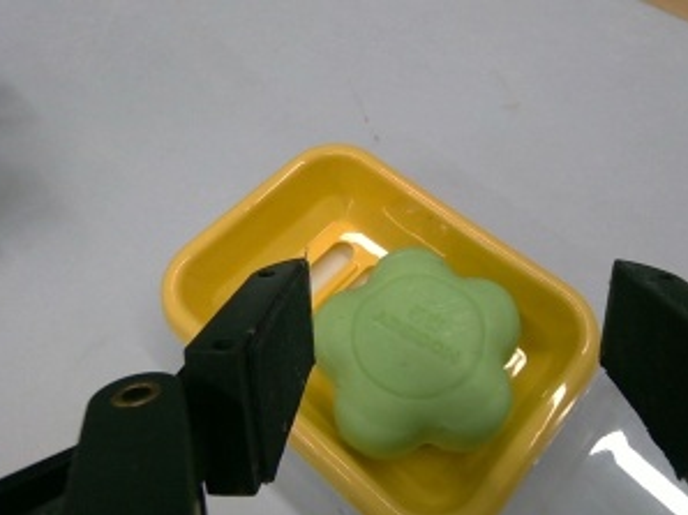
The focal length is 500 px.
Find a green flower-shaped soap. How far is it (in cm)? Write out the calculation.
Location: (416, 347)
Endpoints: (409, 248), (428, 443)
Span in the image = sqrt((428 - 409)^2 + (443 - 248)^2) = 196 px
Actual span ≈ 6.0 cm
Depth = focal length * actual span / span in the image = 500 * 6.0 / 196 = 15.3 cm
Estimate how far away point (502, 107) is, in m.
0.253
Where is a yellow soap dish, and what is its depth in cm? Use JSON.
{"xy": [215, 259], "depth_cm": 17.6}
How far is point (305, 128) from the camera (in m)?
0.246
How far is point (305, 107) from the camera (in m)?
0.253
